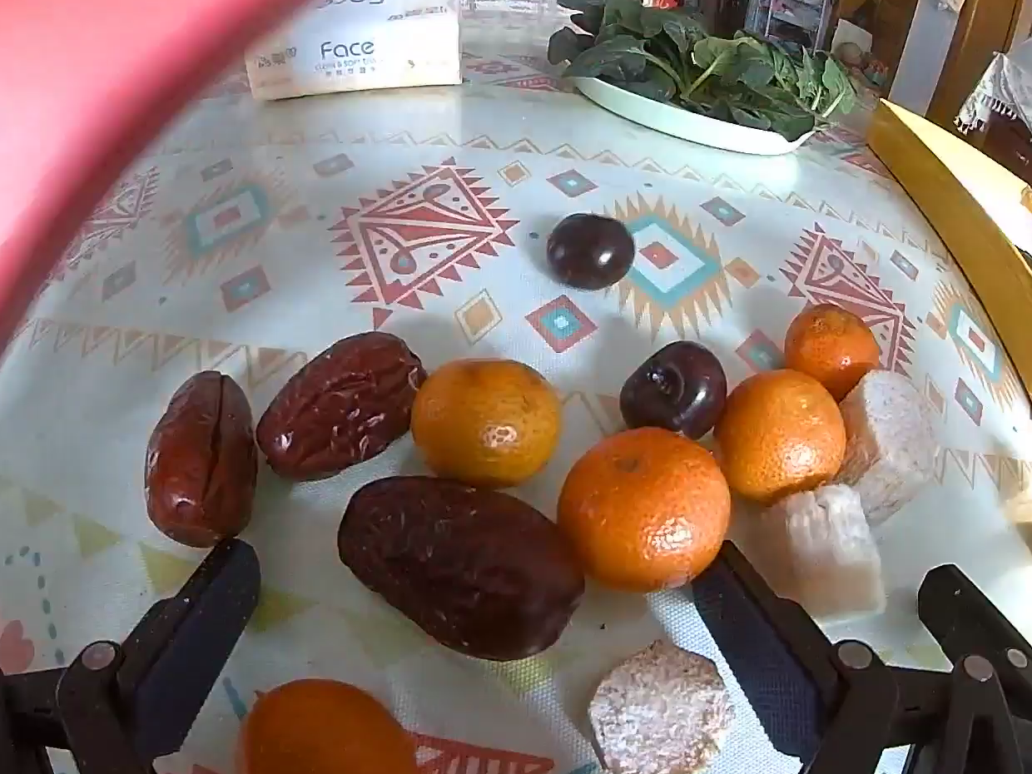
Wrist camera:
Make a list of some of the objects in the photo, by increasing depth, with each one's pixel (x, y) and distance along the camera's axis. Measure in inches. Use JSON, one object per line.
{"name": "brown dried date", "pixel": [483, 573], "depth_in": 3.4}
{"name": "white cylindrical food piece", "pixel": [822, 542], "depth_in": 3.5}
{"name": "white cylindrical food piece", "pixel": [892, 447], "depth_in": 3.8}
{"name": "brown dried date", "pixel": [201, 464], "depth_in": 3.8}
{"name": "brown dried date", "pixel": [346, 405], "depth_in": 4.5}
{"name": "dark red cherry", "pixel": [682, 388], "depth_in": 4.5}
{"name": "dark red cherry", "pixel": [589, 251], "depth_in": 6.0}
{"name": "white oval plate", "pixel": [682, 123], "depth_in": 9.2}

